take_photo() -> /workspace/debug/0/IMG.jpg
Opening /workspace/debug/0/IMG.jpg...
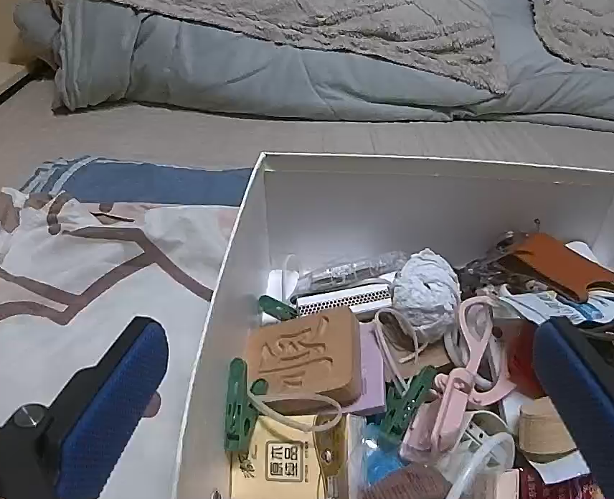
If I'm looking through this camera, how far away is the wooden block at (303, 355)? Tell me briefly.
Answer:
It's roughly 26.5 centimetres from the lens.
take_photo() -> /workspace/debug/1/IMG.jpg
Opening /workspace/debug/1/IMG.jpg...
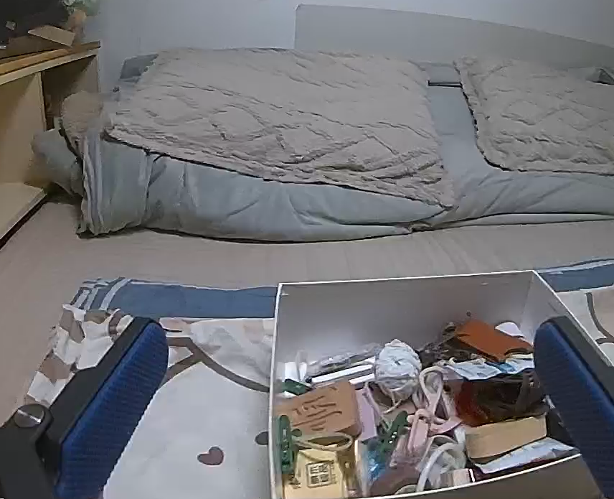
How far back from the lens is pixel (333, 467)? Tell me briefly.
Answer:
Looks like 34.3 centimetres.
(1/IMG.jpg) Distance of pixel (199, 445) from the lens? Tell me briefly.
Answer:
Its depth is about 41.0 centimetres.
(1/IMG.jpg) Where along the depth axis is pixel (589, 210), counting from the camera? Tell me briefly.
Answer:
Pixel (589, 210) sits about 86.3 centimetres away.
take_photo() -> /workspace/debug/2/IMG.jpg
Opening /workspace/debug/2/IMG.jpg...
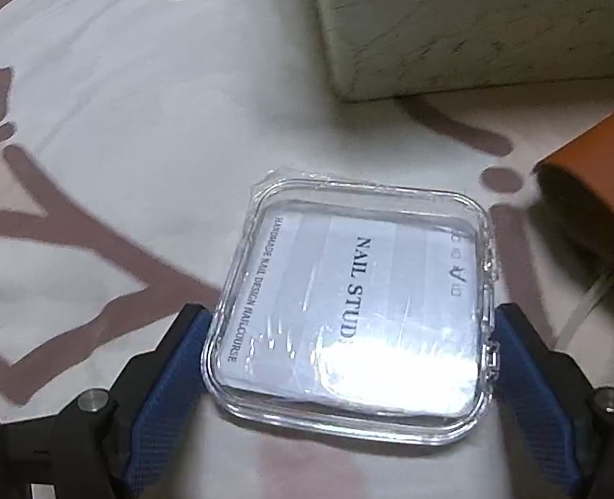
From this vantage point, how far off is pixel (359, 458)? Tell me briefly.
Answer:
The camera is 10.5 centimetres from pixel (359, 458).
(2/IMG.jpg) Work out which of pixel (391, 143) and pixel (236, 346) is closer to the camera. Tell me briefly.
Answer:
Pixel (236, 346) is closest.
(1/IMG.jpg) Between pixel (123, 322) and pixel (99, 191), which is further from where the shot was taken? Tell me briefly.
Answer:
Probably pixel (99, 191).
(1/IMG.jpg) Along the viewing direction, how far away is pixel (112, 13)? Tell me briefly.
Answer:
101.8 centimetres, roughly.
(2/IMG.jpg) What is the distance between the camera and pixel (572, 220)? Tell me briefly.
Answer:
Looks like 11.3 centimetres.
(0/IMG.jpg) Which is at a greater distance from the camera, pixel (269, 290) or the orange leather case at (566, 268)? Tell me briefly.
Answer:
pixel (269, 290)
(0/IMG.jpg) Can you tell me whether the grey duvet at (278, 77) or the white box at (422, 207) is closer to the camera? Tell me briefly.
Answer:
It's the white box.
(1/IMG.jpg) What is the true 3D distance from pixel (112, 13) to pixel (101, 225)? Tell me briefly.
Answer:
About 68.5 centimetres apart.
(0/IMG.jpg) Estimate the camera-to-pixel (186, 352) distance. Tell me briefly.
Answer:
I'd estimate 31.6 centimetres.
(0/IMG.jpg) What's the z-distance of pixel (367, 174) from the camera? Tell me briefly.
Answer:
Roughly 32.2 centimetres from the viewpoint.
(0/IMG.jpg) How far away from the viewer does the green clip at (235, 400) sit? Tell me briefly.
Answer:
It's 23.2 centimetres away.
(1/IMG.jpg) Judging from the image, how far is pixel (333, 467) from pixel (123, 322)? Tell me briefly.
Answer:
Around 32.4 centimetres, point to point.
